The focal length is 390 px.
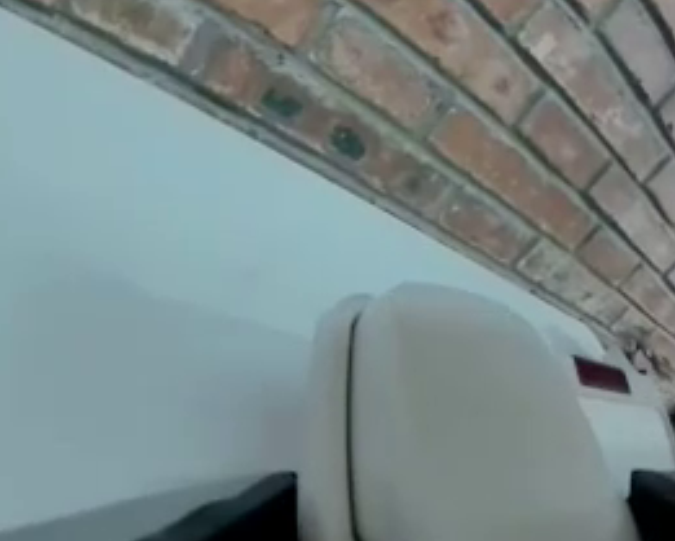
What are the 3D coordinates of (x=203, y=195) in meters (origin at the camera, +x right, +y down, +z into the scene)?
(-0.091, -0.050, 0.272)

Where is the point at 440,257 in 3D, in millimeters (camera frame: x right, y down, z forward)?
(98, -13, 369)

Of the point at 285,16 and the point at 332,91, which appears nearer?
the point at 285,16

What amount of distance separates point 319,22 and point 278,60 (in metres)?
0.041

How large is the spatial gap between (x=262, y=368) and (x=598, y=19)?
37.3 centimetres

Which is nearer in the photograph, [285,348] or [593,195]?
[285,348]

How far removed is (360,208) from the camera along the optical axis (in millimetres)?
347

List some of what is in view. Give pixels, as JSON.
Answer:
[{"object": "handset", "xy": [471, 405]}]

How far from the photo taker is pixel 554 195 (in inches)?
13.80

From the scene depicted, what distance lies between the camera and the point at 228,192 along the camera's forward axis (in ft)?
0.935

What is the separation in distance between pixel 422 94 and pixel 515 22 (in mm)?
95

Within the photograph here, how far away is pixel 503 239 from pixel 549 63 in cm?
18.2

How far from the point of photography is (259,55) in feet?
0.923

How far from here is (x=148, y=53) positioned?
10.91 inches

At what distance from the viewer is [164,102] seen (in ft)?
0.941

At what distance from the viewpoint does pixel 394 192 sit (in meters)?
0.350

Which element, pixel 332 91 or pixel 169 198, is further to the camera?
pixel 332 91

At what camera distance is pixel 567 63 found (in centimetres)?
27.3
